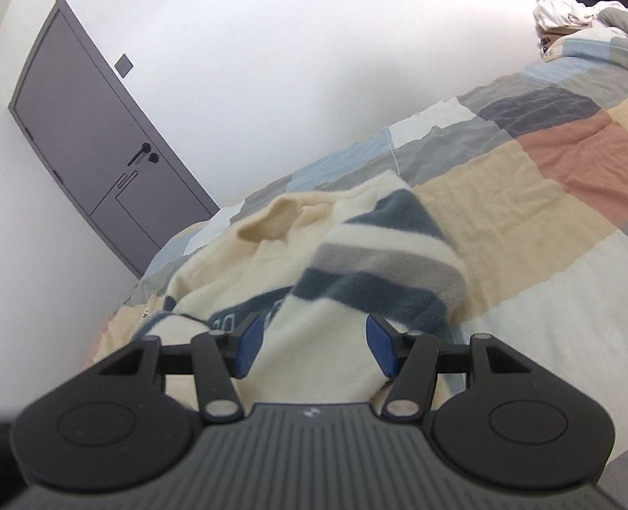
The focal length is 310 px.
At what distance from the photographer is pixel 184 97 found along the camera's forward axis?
3.555 ft

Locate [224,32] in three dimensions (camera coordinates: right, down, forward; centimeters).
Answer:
(-33.6, -82.7, 89.2)

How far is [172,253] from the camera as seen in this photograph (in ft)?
2.934

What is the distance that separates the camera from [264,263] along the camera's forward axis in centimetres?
45.6

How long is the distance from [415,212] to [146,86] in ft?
4.303

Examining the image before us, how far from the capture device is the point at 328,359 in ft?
0.788

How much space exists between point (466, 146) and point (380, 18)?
756 mm

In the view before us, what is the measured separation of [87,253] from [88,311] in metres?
0.379

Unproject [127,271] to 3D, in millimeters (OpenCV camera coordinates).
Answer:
(-1261, 119, 1813)

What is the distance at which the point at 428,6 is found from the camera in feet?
2.429

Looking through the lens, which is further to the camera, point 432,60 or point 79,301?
point 79,301

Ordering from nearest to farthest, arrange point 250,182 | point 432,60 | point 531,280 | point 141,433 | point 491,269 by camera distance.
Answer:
point 141,433, point 531,280, point 491,269, point 432,60, point 250,182

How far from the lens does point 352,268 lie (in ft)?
0.907

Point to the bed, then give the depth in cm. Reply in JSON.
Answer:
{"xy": [515, 204], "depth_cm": 28.4}

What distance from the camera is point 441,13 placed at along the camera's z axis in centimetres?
74.5

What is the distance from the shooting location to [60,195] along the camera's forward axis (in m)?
1.485

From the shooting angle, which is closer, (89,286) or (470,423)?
(470,423)

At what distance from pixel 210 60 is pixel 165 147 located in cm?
47.1
